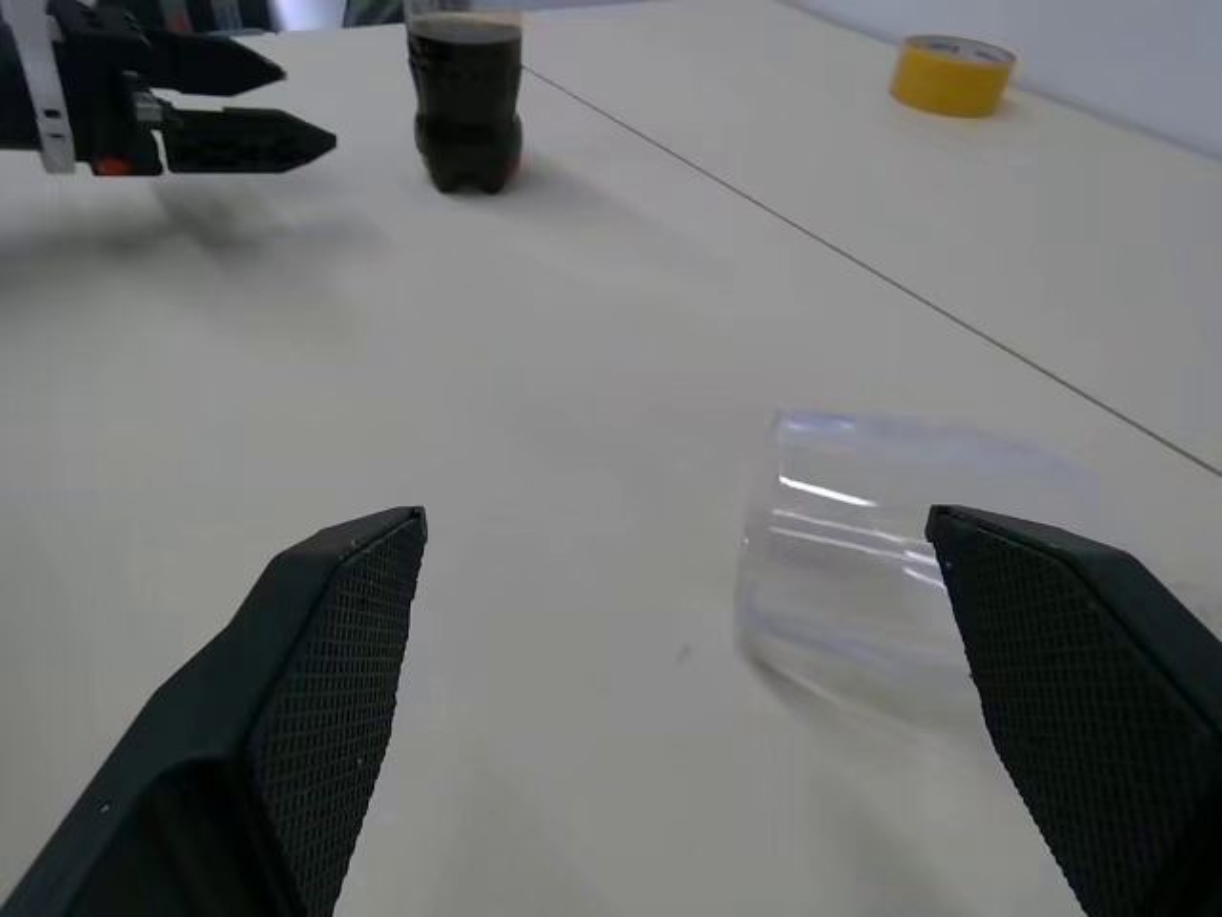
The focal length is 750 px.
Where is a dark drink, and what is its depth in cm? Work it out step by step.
Location: (464, 56)
Edges: (419, 103), (516, 103)
Size in the image = 516 - 419 = 97 px
Real size: about 5.2 cm
Depth = focal length * real size / size in the image = 750 * 5.2 / 97 = 40.2 cm
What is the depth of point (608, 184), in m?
0.470
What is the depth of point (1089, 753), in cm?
6.9
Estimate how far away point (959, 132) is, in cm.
59.2
